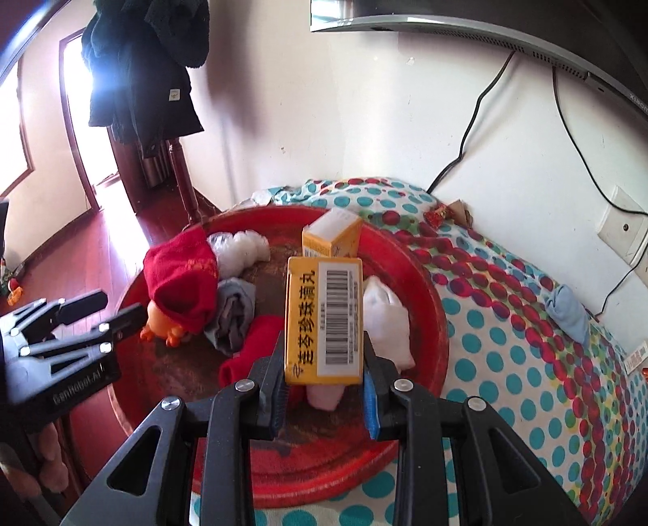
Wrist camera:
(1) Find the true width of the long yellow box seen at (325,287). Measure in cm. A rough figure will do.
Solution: 3
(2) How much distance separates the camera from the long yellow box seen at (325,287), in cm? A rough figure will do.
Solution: 10
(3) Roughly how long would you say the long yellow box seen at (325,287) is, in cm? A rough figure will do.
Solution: 5
